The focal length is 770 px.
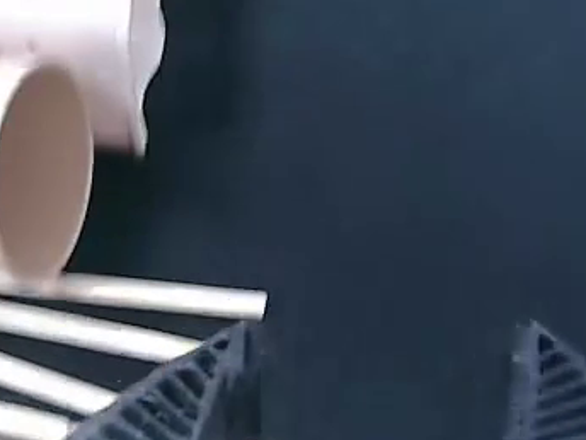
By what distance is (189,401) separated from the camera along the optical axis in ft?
0.36

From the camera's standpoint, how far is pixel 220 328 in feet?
0.85

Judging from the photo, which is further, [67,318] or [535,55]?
[535,55]

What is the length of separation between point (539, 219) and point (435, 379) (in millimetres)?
79

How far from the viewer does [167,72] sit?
12.68 inches

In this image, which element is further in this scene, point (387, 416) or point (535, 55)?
point (535, 55)

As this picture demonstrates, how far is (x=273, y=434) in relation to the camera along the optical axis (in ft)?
0.80

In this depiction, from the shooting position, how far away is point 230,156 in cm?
30.0

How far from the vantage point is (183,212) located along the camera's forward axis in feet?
0.94

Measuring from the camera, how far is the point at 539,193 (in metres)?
0.30

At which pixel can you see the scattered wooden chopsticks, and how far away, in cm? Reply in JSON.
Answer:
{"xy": [24, 311], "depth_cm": 25.9}

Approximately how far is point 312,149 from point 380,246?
50mm

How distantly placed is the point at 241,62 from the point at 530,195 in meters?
0.13

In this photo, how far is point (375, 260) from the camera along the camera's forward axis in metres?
0.28

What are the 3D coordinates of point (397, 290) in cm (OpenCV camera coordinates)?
(3.7, 2.5, 27.3)

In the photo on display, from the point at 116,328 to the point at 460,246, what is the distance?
12.6 cm

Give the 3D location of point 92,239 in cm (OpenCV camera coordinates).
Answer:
(-7.1, 0.7, 27.6)
